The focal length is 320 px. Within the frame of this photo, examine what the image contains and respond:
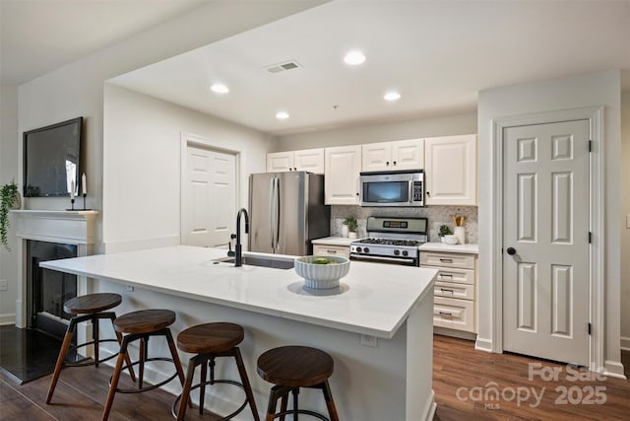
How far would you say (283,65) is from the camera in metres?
2.42

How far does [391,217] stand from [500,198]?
1.40 m

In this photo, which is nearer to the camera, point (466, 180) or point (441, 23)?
point (441, 23)

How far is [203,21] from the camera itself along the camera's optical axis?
2.16m

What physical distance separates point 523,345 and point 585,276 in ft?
2.53

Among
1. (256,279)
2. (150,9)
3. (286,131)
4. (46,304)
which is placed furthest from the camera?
(286,131)

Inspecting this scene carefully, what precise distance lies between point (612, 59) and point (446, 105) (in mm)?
1341

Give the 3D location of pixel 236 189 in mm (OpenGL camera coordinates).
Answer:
(-1071, 283, -4312)

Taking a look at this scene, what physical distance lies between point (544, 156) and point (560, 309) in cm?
128

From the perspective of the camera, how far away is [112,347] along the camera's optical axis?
2.60 m

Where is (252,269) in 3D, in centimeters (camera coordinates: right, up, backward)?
(-42, -39, -210)

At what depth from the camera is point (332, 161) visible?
4117 millimetres

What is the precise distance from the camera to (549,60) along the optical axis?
230 centimetres

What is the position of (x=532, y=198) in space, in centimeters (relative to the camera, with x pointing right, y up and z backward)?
(187, 10, -272)

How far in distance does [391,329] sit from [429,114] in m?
3.25

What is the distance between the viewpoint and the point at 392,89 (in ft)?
9.60

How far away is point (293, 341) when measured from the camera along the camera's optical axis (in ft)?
5.43

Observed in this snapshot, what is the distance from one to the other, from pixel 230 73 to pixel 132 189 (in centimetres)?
140

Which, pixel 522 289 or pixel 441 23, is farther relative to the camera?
pixel 522 289

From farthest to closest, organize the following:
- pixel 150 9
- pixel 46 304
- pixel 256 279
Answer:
pixel 46 304, pixel 150 9, pixel 256 279

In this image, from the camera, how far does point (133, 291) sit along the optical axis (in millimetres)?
2342

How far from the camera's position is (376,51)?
2.20 m

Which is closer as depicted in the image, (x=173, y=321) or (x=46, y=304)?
(x=173, y=321)
